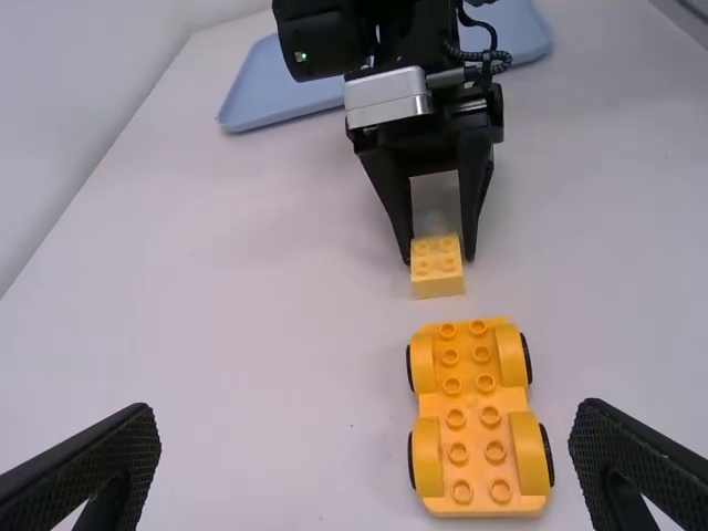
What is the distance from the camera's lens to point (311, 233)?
0.35m

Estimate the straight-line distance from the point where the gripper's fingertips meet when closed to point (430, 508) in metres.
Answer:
0.12

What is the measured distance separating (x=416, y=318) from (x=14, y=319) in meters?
0.36

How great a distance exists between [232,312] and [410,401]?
0.496 feet

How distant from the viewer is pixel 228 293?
1.087ft

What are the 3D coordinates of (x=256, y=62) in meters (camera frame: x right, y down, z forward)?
(-0.158, -0.304, 0.630)

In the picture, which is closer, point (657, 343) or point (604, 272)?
point (657, 343)

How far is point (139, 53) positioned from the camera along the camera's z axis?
0.70 m

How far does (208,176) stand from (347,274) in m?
0.23

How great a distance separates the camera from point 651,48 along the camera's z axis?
39.5cm

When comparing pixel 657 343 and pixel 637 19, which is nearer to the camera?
pixel 657 343

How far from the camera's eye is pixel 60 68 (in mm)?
548

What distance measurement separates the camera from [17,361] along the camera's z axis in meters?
0.35

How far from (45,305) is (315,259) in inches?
10.18

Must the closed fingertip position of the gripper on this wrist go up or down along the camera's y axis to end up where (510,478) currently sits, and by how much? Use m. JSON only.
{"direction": "down", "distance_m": 0.054}

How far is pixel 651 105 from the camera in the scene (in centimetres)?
34.4

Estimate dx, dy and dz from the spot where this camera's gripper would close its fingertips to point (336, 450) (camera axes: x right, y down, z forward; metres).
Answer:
(-0.015, 0.062, 0.135)

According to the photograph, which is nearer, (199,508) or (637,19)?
(199,508)

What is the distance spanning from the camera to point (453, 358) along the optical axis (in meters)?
0.22

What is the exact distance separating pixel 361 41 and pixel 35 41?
491mm

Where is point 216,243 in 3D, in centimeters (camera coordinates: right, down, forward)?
(-12.8, -2.2, 37.6)

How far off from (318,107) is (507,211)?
26.0 centimetres

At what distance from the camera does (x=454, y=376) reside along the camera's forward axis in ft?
0.71

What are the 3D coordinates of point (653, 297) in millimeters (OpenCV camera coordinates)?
(162, 15, 239)

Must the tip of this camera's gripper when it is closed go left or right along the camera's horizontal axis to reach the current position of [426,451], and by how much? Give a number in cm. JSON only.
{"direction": "right", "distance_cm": 2.7}

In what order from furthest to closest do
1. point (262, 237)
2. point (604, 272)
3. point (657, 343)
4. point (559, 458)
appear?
1. point (262, 237)
2. point (604, 272)
3. point (657, 343)
4. point (559, 458)

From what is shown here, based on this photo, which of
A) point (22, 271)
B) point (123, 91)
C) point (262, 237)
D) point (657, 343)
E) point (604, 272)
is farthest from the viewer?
point (123, 91)
